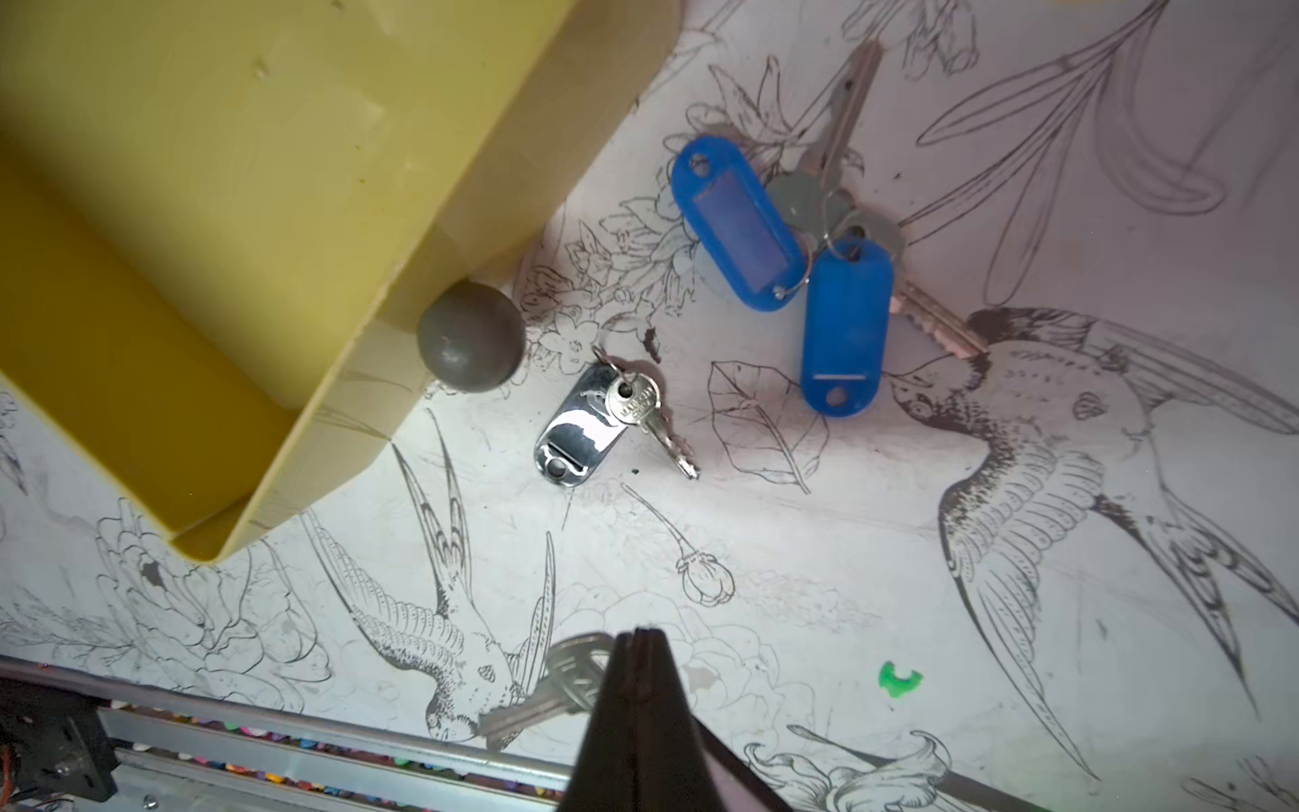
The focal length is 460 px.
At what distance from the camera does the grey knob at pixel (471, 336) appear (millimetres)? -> Approx. 118 millimetres
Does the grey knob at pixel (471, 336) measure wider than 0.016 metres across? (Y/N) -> Y
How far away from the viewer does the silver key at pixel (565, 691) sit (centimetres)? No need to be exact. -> Approx. 20 centimetres
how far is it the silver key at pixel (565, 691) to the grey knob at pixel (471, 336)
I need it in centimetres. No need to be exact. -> Approx. 15 centimetres
